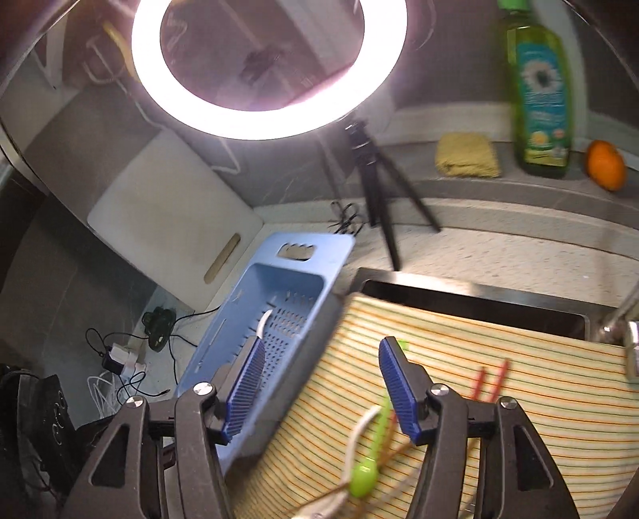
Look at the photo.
Depth comparison of the green spoon seen at (366, 475) and the basket seen at (224, 351): the farther is the basket.
distance from the yellow sponge seen at (467, 156) to point (456, 439) is roughly 12.9 inches
The distance from the basket seen at (224, 351) to the green spoon seen at (366, 475) is 11.4 inches.
Of point (157, 300) and the yellow sponge seen at (467, 156), the lower depth value goes to the yellow sponge seen at (467, 156).
The range from the camera to point (522, 363) is 6.7 inches.
